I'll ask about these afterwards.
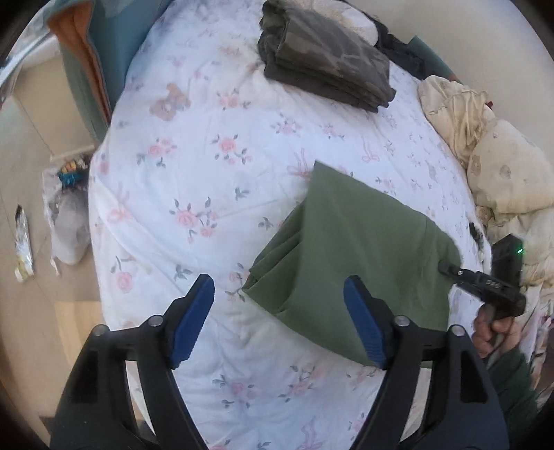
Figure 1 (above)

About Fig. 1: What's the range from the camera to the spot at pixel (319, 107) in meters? 0.348 meters.
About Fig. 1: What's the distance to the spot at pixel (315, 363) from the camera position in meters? 0.203 meters.
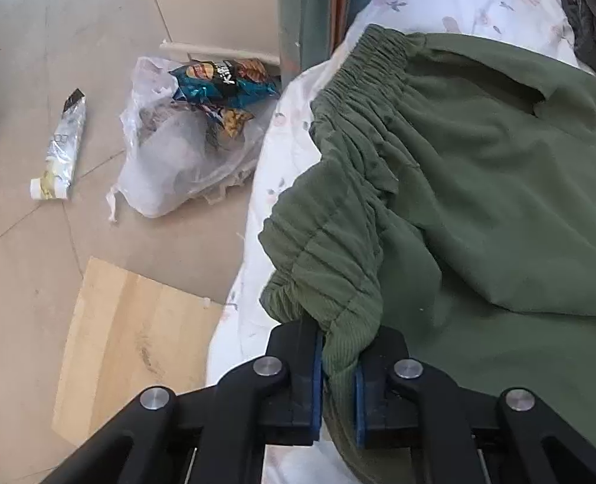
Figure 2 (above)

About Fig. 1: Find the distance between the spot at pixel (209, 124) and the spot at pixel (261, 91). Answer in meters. 0.116 meters.
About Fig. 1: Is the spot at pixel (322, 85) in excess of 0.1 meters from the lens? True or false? True.
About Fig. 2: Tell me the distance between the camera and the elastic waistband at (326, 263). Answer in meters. 0.105 meters.
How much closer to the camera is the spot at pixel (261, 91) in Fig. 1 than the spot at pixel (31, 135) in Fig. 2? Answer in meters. 0.476 meters.
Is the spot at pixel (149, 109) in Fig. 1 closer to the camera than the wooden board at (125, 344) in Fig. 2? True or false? True.
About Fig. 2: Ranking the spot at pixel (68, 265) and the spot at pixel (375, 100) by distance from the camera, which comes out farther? The spot at pixel (68, 265).
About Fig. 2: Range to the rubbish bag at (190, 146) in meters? 0.630 meters.
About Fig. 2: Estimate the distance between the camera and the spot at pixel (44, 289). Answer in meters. 0.680 meters.
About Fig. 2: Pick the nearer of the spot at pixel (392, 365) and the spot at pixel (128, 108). The spot at pixel (392, 365).
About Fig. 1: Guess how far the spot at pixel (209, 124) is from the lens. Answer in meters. 0.257 meters.
